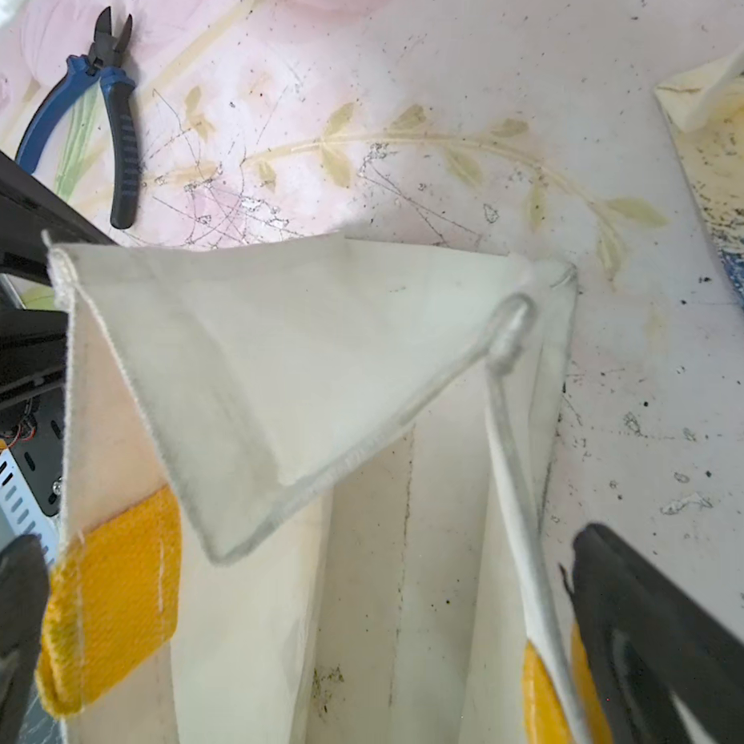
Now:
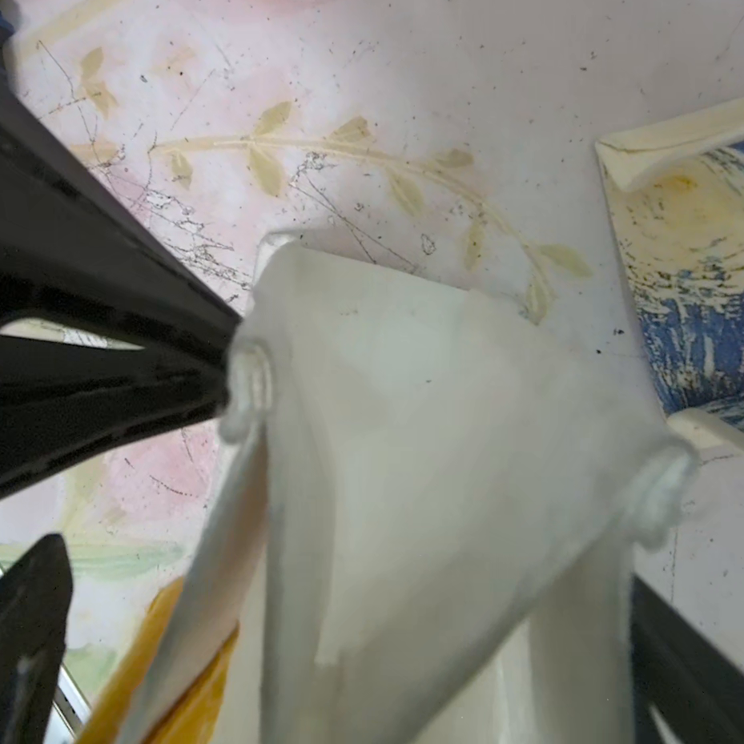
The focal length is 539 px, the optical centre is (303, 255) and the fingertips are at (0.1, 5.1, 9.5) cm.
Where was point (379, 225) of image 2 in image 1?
[441, 201]
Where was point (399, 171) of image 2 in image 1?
[456, 148]
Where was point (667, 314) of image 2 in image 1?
out of view
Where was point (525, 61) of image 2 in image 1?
[572, 22]
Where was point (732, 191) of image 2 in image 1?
out of view
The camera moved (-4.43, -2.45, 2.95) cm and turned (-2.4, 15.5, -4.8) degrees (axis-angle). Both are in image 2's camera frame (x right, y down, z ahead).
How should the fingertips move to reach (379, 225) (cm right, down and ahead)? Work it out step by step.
Match in image 1: (441, 201)
Lens distortion: small
Without the rotation = (441, 201) rotated by (2.4, -15.5, 4.8) degrees = (298, 186)
Disparity in x = 298 - 379 = -81 px
Pixels from centre = 298 - 303 = -5 px
Depth = (focal length * move right - pixels from centre * move ahead) / disparity = (539 * (-4.43) - (-5) * 2.95) / (-81) = (-2387.77 - (-14.75)) / (-81) = -2373.02 / (-81) = 29.3 cm
Right of the camera = (x - centre x) * depth / focal length = (379 - 303) * 29.3 / 539 = 4.1 cm
Down from the camera = (y - centre y) * depth / focal length = (225 - 255) * 29.3 / 539 = -1.6 cm
From the fingertips = (right, down, depth) - fingertips = (4.1, -1.6, 29.3) - (0.1, 5.1, 9.5) = (4.0, -6.7, 19.8) cm
Would closing now pinch that exact spot? no
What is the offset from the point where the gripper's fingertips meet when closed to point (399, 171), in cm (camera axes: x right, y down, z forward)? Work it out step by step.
Match in image 1: (456, 148)
Lens distortion: small
Without the rotation = (456, 148) rotated by (2.4, -15.5, 4.8) degrees = (316, 136)
Disparity in x = 316 - 399 = -83 px
Pixels from centre = 316 - 303 = 13 px
Depth = (focal length * move right - pixels from centre * move ahead) / disparity = (539 * (-4.43) - 13 * 2.95) / (-83) = (-2387.77 - 38.35) / (-83) = -2426.12 / (-83) = 29.2 cm
Right of the camera: about 5.2 cm
Down from the camera: about -4.2 cm
From the fingertips = (right, down, depth) - fingertips = (5.2, -4.2, 29.2) - (0.1, 5.1, 9.5) = (5.1, -9.3, 19.7) cm
Would closing now pinch that exact spot? no
